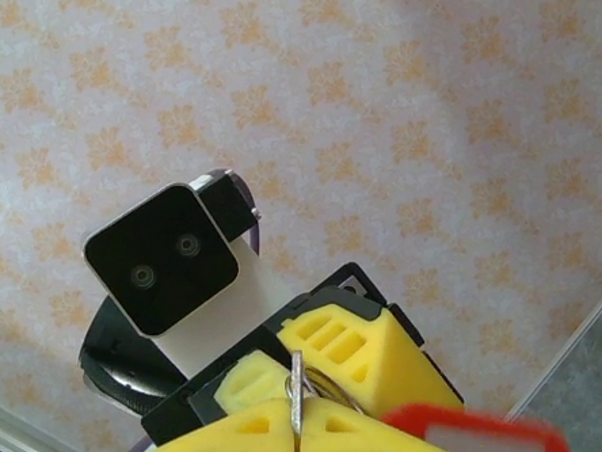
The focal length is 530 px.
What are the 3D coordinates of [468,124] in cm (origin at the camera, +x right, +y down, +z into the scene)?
(20.3, -12.3, 64.2)

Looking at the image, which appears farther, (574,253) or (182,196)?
(574,253)

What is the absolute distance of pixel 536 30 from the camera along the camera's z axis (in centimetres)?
62.0

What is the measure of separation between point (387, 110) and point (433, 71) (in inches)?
2.78

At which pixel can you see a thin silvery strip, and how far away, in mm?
(296, 395), 87 mm

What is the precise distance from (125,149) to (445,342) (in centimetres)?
47.9

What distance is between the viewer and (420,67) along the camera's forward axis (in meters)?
0.629

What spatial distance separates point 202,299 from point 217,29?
20.15 inches

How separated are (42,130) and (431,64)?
48.0 cm

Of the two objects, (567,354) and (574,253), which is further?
(574,253)

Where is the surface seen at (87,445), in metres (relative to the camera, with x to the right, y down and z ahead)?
(-0.300, 0.309, 0.740)

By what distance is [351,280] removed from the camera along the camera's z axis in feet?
0.690

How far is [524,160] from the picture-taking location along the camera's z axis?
65.1cm

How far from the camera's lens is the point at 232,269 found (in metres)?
0.188

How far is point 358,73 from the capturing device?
24.84 inches

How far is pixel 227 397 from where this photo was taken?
0.153m

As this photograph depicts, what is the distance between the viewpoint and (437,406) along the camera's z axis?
0.133 m

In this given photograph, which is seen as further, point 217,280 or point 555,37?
point 555,37
